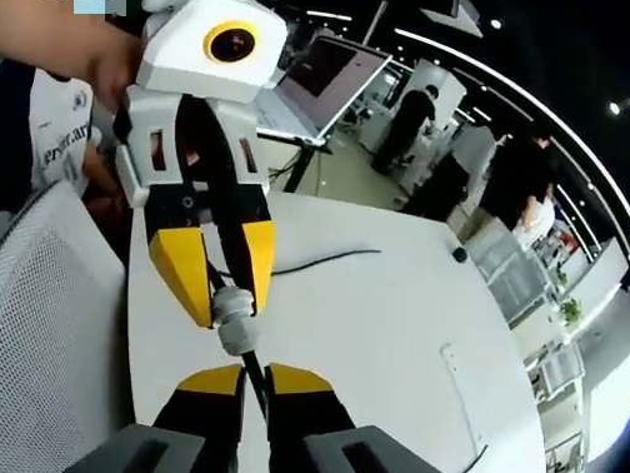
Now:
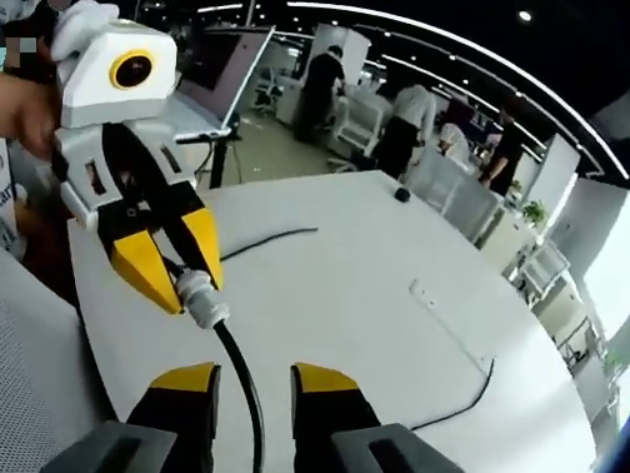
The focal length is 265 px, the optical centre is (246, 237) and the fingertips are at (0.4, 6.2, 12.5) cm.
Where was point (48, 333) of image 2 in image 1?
[90, 287]
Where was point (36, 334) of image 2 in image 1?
[78, 285]
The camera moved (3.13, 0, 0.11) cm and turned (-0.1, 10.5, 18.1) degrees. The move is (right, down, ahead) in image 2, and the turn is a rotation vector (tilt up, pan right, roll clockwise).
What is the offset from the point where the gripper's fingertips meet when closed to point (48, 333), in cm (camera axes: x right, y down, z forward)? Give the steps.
Match in image 1: (90, 287)
Lens distortion: too large to triangulate
Depth ≈ 22.9 cm
Right of the camera ≈ -23.1 cm
Down from the camera ≈ 11.2 cm
From the fingertips = (right, down, depth) − fingertips = (-23.1, 11.2, 22.9) − (0.4, 6.2, 12.5) = (-23.5, 5.0, 10.4) cm
Between the fingers? no
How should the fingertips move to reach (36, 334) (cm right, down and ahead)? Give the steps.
Match in image 1: (78, 285)
Lens distortion: too large to triangulate
Depth ≈ 20.7 cm
Right of the camera ≈ -22.9 cm
Down from the camera ≈ 10.7 cm
From the fingertips = (right, down, depth) − fingertips = (-22.9, 10.7, 20.7) − (0.4, 6.2, 12.5) = (-23.3, 4.5, 8.2) cm
Between the fingers? no
